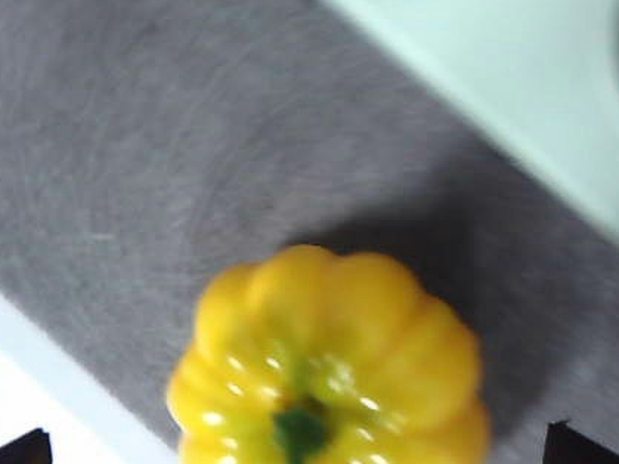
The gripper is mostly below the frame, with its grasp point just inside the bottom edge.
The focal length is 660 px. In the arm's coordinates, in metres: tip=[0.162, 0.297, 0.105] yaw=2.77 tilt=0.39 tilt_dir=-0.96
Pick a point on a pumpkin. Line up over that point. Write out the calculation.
Pumpkin: pixel (328, 402)
Spot straight below the gripper: (341, 401)
Error right in the image ~ -0.003 m
Error up in the image ~ -0.001 m
Image right, in the arm's axes = (cos(yaw), sin(yaw)) = (cos(2.77), sin(2.77)) = (-0.932, 0.363)
Image up, in the arm's axes = (-sin(yaw), cos(yaw)) = (-0.363, -0.932)
Move = error right * image right + error up * image up = -0.003 * (-0.932, 0.363) + (-0.001) * (-0.363, -0.932) = (0.003, 0.000) m
New position = tip + move = (0.162, 0.297) + (0.003, 0.000) = (0.165, 0.297) m
Length of the move = sqrt(0.003**2 + 0.000**2) = 0.003 m
Lined up already (within 0.02 m)? 0.003 < 0.02, so yes
